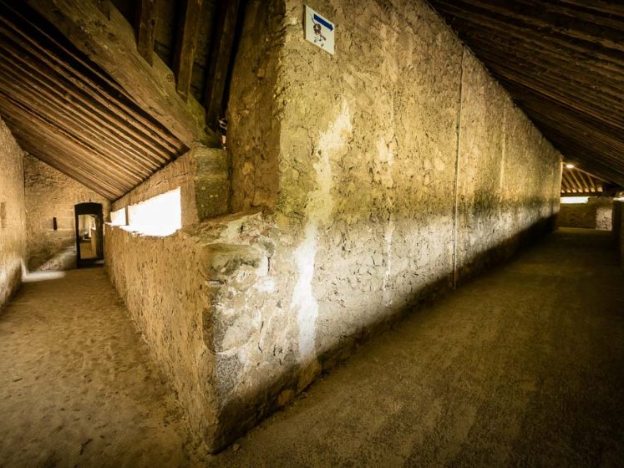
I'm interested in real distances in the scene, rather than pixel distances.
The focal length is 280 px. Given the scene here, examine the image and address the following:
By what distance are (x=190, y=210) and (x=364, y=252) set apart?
70.7 inches

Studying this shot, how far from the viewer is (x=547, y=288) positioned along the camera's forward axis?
13.0 ft

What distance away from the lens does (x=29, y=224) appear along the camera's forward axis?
8.86 meters

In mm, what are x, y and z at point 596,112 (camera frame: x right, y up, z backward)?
(4183, 1783, -4087)

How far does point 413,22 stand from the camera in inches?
118

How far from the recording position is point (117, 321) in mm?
4473

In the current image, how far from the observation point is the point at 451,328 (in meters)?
2.94

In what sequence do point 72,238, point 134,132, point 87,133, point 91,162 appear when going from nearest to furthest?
point 134,132 < point 87,133 < point 91,162 < point 72,238

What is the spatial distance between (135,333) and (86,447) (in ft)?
7.29

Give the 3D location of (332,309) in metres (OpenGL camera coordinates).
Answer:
(0.18, -0.65, -2.38)

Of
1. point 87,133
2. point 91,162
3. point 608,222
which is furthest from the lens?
point 608,222

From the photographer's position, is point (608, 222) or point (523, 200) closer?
point (523, 200)

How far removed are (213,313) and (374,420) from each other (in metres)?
1.26

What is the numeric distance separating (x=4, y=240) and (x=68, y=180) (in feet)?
13.6

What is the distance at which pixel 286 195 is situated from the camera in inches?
78.4

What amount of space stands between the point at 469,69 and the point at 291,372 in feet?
15.4

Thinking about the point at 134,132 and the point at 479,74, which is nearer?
the point at 134,132

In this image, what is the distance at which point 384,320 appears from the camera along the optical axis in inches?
114

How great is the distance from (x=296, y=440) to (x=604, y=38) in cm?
412

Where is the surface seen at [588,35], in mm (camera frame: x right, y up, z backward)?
(2498, 1792, -2515)

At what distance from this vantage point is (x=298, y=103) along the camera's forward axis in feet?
6.59

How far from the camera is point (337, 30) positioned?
2245 mm

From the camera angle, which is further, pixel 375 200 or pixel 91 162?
pixel 91 162
